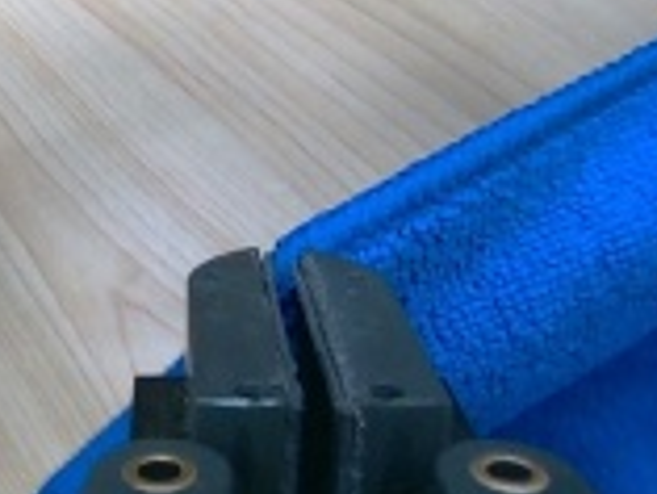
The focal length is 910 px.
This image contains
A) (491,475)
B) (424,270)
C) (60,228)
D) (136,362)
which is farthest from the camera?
(60,228)

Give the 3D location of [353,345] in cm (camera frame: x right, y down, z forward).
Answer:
(0.2, 0.9, 8.6)

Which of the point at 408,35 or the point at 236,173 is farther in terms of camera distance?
the point at 408,35

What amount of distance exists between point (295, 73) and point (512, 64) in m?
0.063

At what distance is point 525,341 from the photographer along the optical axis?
0.471 feet

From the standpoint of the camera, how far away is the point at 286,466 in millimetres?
78

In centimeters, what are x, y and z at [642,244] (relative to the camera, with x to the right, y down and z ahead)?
(5.0, 0.0, 15.6)

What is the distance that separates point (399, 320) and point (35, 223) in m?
0.168

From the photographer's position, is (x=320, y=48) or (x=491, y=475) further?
(x=320, y=48)

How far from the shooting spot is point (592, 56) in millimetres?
279

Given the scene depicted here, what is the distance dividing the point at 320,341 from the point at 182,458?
0.023 m

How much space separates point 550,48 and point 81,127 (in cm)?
14.0

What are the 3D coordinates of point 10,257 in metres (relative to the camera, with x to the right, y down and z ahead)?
(-0.083, 0.003, 0.228)

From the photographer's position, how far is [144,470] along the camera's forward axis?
70 millimetres

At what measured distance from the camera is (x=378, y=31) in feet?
0.940

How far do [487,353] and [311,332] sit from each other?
5.4cm

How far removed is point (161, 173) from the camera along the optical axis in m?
0.248

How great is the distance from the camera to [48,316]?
0.712 ft

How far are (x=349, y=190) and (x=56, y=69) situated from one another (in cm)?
10.4

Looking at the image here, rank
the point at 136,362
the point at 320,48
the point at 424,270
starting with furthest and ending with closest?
the point at 320,48, the point at 136,362, the point at 424,270

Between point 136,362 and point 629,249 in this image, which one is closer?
point 629,249

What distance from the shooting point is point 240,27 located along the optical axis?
28.9cm

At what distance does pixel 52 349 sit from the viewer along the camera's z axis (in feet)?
0.692
